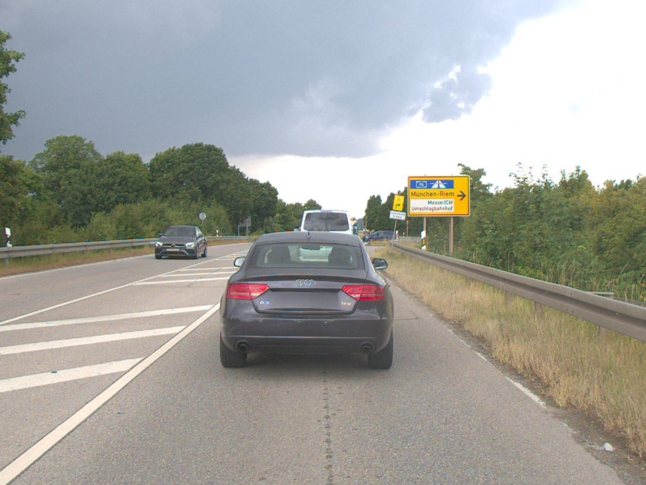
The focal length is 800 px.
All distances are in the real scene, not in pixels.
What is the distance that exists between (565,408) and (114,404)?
147 inches

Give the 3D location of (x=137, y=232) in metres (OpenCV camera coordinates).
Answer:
(-11.09, -0.57, 47.94)

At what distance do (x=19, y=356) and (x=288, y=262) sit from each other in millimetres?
3555

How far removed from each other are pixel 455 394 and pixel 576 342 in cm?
193

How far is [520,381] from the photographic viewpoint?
771 centimetres

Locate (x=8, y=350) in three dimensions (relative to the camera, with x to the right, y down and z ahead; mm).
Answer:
(-3690, 1211, 9454)

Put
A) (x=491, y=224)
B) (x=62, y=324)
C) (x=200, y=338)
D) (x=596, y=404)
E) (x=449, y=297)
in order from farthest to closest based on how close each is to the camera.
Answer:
(x=491, y=224), (x=449, y=297), (x=62, y=324), (x=200, y=338), (x=596, y=404)

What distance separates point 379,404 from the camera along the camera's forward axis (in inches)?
269

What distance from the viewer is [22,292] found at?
56.5 ft

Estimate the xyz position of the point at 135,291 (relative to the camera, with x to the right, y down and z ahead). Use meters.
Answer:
(-4.19, 1.04, 17.99)

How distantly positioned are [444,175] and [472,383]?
2377cm

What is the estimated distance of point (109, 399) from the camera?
695cm

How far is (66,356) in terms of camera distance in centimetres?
910

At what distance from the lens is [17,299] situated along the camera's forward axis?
51.3ft

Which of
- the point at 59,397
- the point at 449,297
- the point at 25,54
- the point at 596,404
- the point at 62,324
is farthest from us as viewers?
the point at 25,54

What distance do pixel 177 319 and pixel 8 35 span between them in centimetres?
1571

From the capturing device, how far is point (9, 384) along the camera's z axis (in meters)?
7.58

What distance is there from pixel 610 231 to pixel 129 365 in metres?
31.5

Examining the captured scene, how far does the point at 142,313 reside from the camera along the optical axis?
13.5 meters

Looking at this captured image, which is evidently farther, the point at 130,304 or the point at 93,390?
the point at 130,304

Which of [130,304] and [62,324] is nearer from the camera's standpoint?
[62,324]

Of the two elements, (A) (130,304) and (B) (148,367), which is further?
(A) (130,304)

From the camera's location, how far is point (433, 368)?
334 inches
